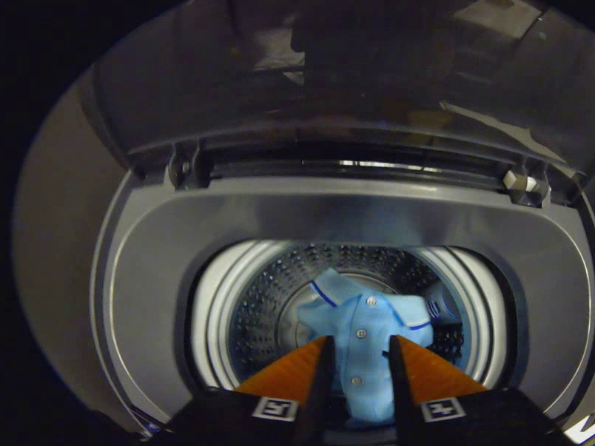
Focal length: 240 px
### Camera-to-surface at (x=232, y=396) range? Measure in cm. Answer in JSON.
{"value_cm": 6.6}

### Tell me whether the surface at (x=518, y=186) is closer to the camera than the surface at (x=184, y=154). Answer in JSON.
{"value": true}

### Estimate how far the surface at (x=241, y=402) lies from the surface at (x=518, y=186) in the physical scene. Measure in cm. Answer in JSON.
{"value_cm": 19.9}

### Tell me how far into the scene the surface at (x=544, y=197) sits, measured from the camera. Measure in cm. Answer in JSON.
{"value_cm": 9.8}

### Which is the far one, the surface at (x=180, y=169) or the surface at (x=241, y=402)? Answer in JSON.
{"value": "surface at (x=180, y=169)"}

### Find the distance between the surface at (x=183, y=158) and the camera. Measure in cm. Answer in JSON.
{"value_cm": 16.4}

